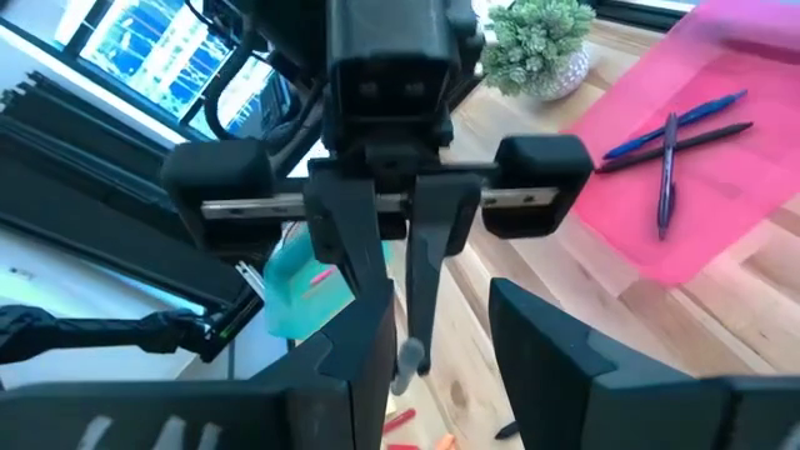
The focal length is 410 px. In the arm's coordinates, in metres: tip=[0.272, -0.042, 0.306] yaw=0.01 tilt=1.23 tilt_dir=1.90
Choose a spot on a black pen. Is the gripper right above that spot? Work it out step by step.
Black pen: at (670, 129)
Where the gripper would land: below the picture
Error right in the picture ~ 0.103 m
Error up in the picture ~ 0.302 m
Picture right, in the arm's axes = (cos(yaw), sin(yaw)) = (cos(0.01), sin(0.01)) = (1.000, 0.010)
Picture up, in the arm's axes = (-sin(yaw), cos(yaw)) = (-0.010, 1.000)
Move = error right * picture right + error up * picture up = 0.103 * (1.000, 0.010) + 0.302 * (-0.010, 1.000) = (0.100, 0.303) m
New position = tip + move = (0.272, -0.042) + (0.100, 0.303) = (0.372, 0.261) m
Length of the move = sqrt(0.100**2 + 0.303**2) = 0.319 m
Lined up (within 0.02 m)? 0.319 >= 0.02, so no
